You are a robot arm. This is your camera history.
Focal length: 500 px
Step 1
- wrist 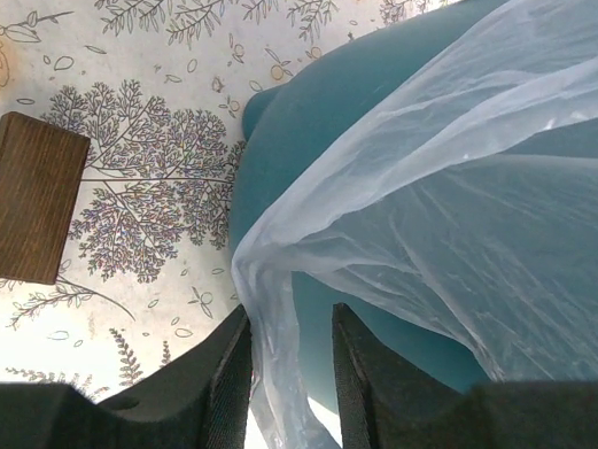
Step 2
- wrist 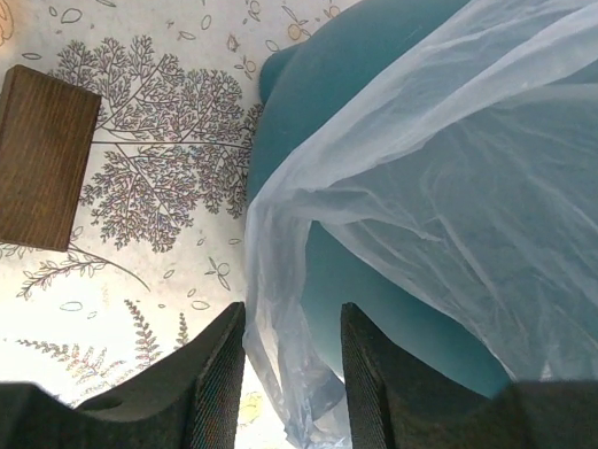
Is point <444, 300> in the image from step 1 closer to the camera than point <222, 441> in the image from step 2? No
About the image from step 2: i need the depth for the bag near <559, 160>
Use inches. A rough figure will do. Approx. 5 inches
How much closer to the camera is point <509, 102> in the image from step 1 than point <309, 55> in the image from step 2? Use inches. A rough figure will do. 3 inches
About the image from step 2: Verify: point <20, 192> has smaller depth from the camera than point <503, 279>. No
